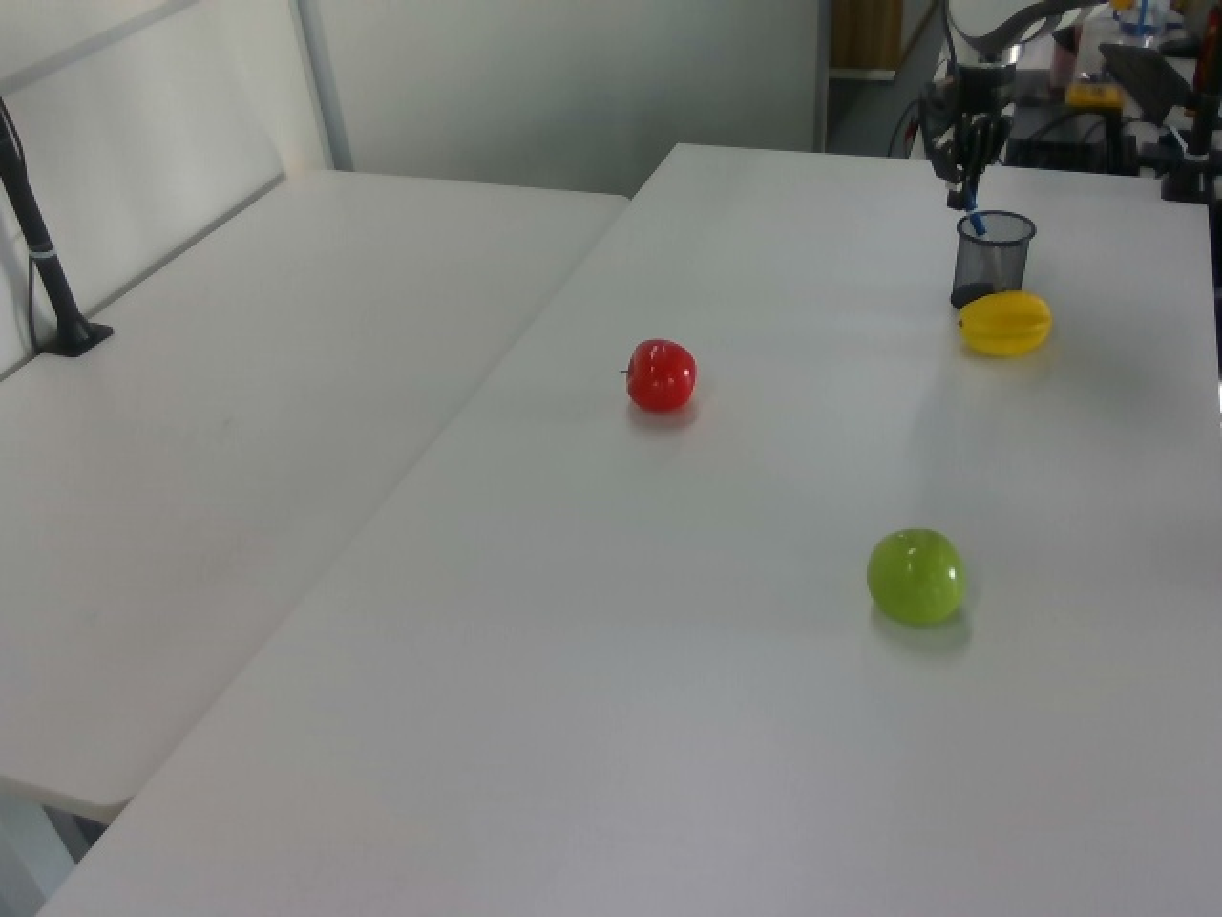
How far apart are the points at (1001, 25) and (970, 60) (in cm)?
15.4
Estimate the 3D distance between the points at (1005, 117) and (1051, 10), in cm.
30.9
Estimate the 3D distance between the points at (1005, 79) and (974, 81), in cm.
3.4
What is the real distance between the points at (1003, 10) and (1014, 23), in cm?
1.7
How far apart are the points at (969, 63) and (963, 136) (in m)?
0.087
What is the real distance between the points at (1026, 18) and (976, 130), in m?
0.238
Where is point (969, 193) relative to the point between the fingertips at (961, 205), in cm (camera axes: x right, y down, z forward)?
0.8, -1.3, -0.5
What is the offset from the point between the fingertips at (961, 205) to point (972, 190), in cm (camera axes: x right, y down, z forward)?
1.0, -1.6, -1.2
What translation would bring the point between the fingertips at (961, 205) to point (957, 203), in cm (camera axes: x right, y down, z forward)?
-1.0, 0.2, -2.0
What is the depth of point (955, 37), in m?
1.266
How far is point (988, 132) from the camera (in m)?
1.347
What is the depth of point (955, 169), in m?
1.347
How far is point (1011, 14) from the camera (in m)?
1.101
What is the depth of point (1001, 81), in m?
1.283
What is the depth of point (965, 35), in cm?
114.8
